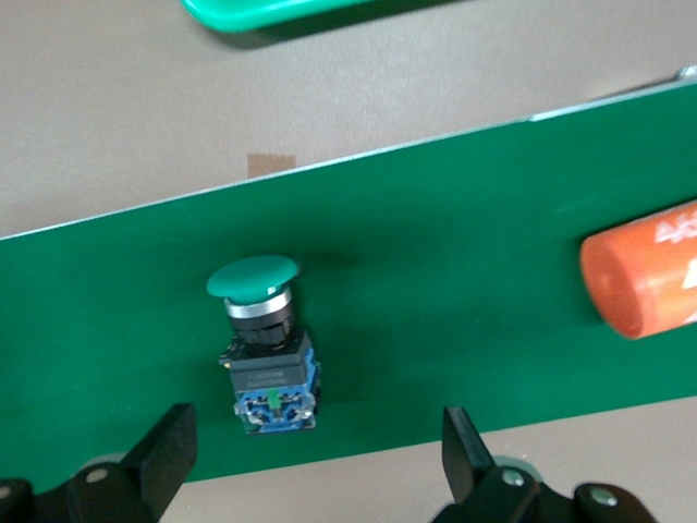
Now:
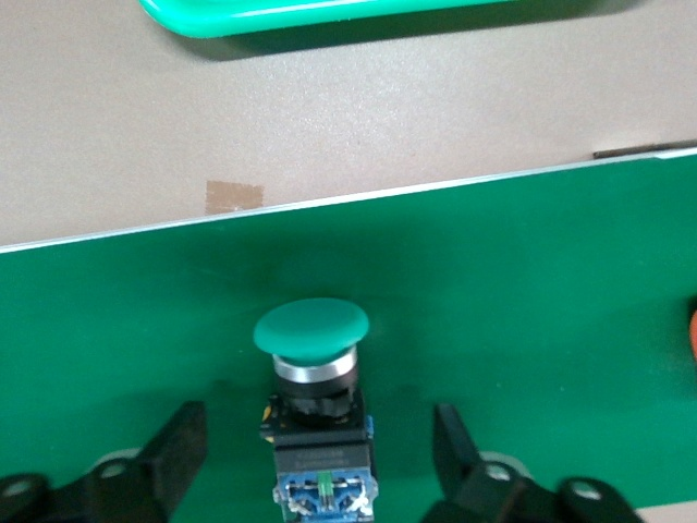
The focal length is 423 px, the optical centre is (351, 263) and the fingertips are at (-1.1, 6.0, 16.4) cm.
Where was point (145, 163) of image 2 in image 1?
[195, 144]
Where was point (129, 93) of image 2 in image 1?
[178, 84]
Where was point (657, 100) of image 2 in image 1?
[646, 46]
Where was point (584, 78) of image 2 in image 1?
[575, 33]
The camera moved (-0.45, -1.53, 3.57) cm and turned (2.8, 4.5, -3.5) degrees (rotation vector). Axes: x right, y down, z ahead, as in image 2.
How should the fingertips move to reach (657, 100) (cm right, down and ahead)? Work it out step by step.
Match in image 1: (646, 46)
Lens distortion: small
Without the rotation = (646, 46) rotated by (-2.8, -4.5, 3.5) degrees = (604, 97)
Parallax in x = 604 - 657 = -53 px
Pixels from centre = 604 - 351 = 253 px
Depth = (focal length × move right - pixels from centre × move ahead) / parallax = (423 × (-0.45) - 253 × 3.57) / (-53) = (-190.35 - 903.21) / (-53) = -1093.56 / (-53) = 20.6 cm
Right of the camera ≈ 15.1 cm
Down from the camera ≈ -8.0 cm
From the fingertips = (right, down, depth) - fingertips = (15.1, -8.0, 20.6) - (-1.1, 6.0, 16.4) = (16.2, -14.0, 4.2) cm
Between the fingers? no
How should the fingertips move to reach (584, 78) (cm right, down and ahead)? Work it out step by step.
Match in image 1: (575, 33)
Lens distortion: small
Without the rotation = (575, 33) rotated by (-2.8, -4.5, 3.5) degrees = (541, 79)
Parallax in x = 541 - 584 = -43 px
Pixels from centre = 541 - 351 = 190 px
Depth = (focal length × move right - pixels from centre × move ahead) / parallax = (423 × (-0.45) - 190 × 3.57) / (-43) = (-190.35 - 678.3) / (-43) = -868.65 / (-43) = 20.2 cm
Right of the camera ≈ 11.3 cm
Down from the camera ≈ -8.9 cm
From the fingertips = (right, down, depth) - fingertips = (11.3, -8.9, 20.2) - (-1.1, 6.0, 16.4) = (12.4, -14.9, 3.8) cm
Between the fingers? no
